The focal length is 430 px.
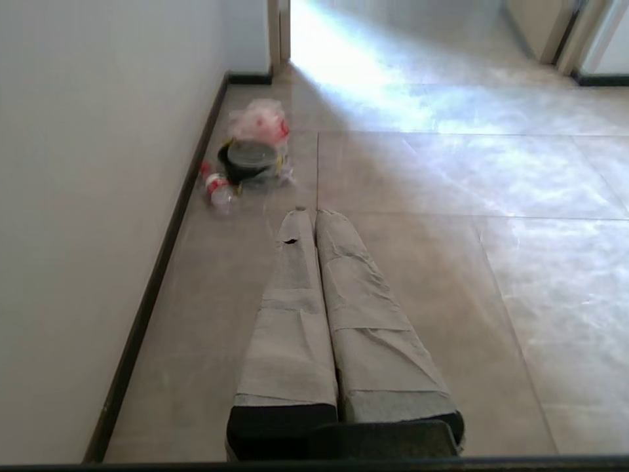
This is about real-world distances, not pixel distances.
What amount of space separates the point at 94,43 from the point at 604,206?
1.273m

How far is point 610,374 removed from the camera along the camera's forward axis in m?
0.847

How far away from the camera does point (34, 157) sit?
51.2cm

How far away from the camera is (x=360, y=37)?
2.124m

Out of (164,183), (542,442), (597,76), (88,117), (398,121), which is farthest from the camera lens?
(597,76)

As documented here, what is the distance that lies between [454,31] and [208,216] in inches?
67.67

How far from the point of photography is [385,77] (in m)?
1.783

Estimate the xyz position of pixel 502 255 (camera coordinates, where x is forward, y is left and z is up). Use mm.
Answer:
(1066, -447, -47)

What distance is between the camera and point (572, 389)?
2.693 ft

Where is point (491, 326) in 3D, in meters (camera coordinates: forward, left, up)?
(0.912, -0.361, -0.188)

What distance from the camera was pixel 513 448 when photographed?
29.10 inches

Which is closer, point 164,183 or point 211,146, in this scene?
point 164,183

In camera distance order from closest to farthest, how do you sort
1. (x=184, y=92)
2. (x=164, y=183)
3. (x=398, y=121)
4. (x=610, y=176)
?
(x=164, y=183) → (x=184, y=92) → (x=610, y=176) → (x=398, y=121)

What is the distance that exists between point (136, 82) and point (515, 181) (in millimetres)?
1049

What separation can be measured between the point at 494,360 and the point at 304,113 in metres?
1.051

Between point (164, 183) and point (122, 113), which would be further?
point (164, 183)

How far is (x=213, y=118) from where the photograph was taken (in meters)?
1.484

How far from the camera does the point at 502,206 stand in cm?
119.9

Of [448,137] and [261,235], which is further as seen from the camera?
[448,137]

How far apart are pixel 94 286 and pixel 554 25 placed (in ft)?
6.346

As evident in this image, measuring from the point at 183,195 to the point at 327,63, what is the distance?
105.6cm

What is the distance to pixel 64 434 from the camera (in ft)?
1.958

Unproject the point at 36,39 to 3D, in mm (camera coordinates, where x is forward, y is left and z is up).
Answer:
(509, 350, 249)
